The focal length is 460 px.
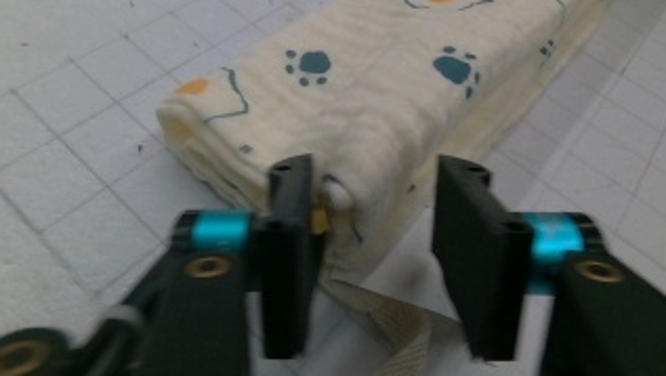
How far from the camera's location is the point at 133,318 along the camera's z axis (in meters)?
0.06

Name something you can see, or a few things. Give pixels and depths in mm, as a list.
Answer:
- loose strap (398, 347): 116 mm

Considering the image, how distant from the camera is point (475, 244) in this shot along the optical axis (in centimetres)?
8.0

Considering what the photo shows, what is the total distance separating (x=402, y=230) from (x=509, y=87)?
63mm

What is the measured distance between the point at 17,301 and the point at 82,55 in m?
0.08

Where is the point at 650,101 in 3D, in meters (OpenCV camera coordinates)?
(0.130, -0.035, 0.185)

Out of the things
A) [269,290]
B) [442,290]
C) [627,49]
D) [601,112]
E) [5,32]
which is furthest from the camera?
[627,49]

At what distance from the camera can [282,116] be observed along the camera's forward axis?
0.344ft

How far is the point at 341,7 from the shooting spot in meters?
0.14

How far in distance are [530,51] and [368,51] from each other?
0.210 ft

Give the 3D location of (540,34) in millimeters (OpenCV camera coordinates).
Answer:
(71, -52, 153)

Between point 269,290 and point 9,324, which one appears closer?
point 269,290

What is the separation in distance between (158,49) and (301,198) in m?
0.11

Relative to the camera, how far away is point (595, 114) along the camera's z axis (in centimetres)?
17.6

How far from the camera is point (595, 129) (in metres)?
0.17

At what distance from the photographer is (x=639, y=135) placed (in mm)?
174

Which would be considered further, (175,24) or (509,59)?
(175,24)

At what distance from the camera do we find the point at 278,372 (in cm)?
10.9
